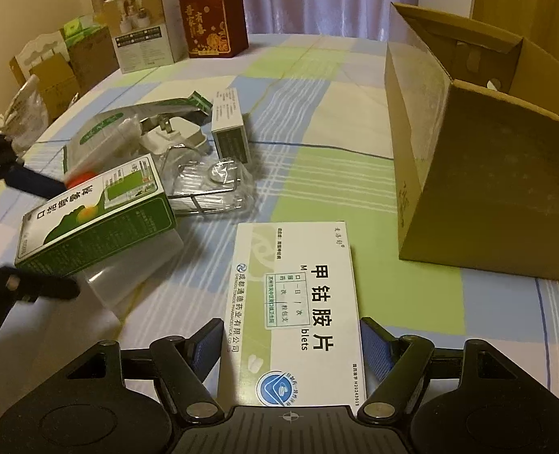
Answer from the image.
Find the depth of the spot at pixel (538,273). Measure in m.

I'd say 0.167 meters.

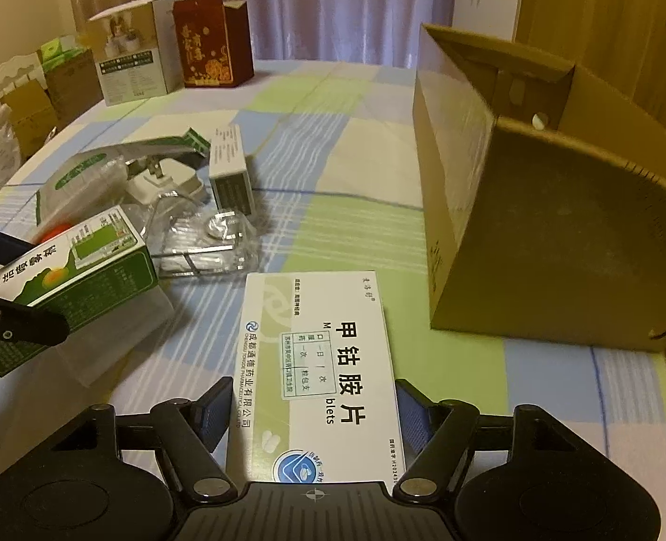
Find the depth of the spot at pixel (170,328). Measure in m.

I'd say 0.199 meters.

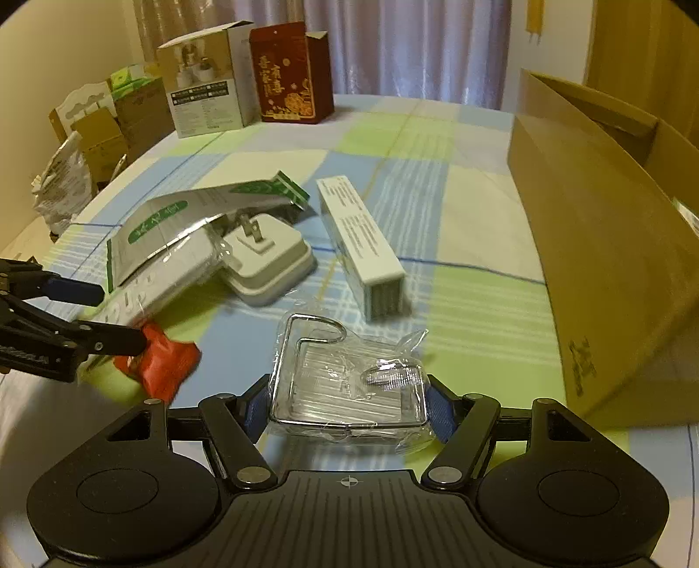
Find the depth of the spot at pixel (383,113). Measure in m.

I'd say 0.466 meters.

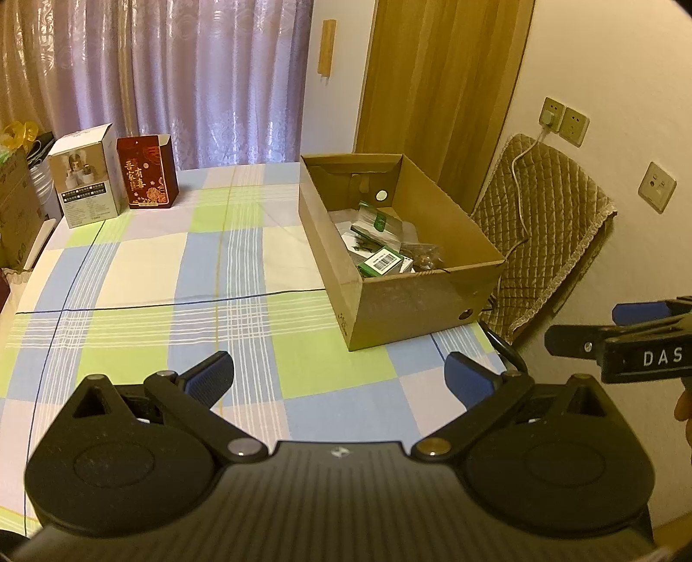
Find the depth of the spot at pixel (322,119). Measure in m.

I'd say 1.113 meters.

